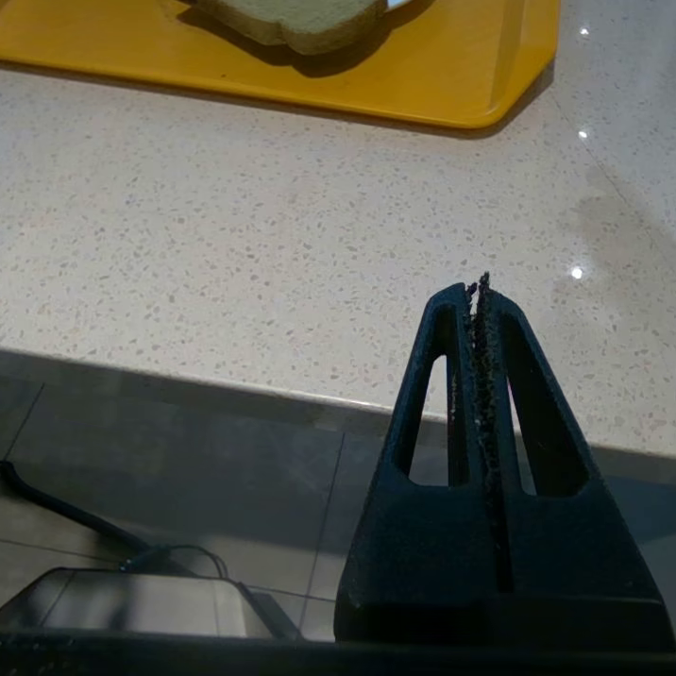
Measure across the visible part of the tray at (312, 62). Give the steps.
True size ≈ 34.7 cm
Edges: (16, 62), (549, 62)
Apparent size = 549 - 16 = 533 px
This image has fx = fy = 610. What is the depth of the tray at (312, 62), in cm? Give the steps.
Depth = focal length · true size / apparent size = 610 · 34.7 / 533 = 39.7 cm
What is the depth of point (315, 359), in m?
0.299
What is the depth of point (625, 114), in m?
0.414
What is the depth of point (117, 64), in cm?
39.2
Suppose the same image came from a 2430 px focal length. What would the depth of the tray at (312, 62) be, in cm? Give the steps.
Depth = focal length · true size / apparent size = 2430 · 34.7 / 533 = 158.2 cm
